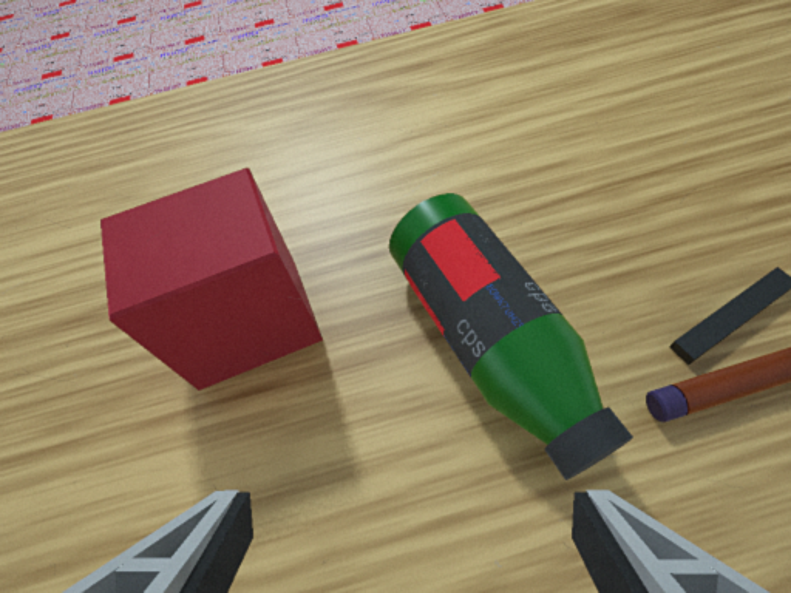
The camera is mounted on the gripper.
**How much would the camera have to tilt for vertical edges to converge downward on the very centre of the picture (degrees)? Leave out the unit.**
32

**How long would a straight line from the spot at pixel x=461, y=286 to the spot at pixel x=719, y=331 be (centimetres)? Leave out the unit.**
12

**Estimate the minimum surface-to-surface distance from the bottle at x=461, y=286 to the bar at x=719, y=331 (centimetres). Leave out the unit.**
5

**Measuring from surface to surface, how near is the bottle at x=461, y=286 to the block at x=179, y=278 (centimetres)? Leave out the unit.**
5

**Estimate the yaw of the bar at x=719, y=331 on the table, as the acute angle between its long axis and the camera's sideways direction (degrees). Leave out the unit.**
32

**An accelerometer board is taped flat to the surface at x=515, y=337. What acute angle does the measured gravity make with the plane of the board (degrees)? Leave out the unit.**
75

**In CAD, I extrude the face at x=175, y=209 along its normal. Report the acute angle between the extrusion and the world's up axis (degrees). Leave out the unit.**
0

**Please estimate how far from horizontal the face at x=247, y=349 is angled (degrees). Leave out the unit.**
90

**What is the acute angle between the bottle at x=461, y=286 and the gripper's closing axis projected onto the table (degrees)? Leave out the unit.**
62

